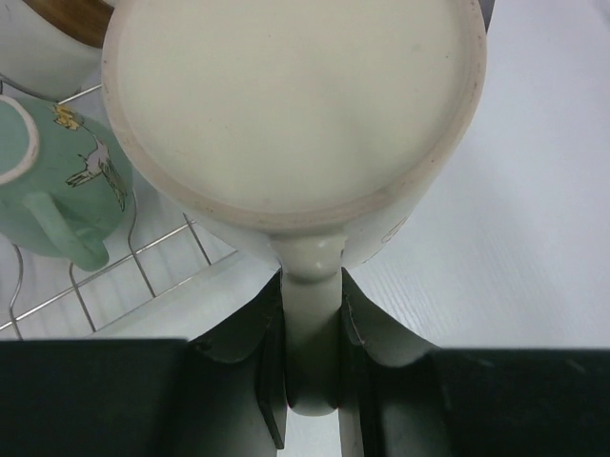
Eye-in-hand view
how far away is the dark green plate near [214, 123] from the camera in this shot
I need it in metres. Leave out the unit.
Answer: no dark green plate in view
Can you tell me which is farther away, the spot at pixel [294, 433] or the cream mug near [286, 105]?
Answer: spot at pixel [294, 433]
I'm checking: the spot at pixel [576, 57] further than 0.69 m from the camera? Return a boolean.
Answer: false
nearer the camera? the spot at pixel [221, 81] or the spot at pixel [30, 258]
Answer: spot at pixel [221, 81]
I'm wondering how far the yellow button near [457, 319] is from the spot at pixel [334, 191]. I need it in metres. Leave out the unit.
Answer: can't see any yellow button
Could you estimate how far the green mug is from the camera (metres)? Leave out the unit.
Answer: 0.193
